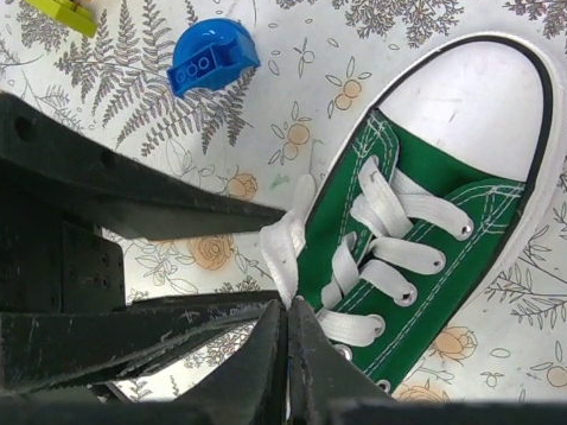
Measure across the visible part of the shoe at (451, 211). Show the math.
Physical size ≈ 9.0 cm
Endpoints: (357, 125), (509, 265)
Apparent size = √((509 − 357)² + (265 − 125)²) = 207 px
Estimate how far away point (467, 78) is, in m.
0.204
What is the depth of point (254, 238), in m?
0.291
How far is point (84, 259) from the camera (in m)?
0.197
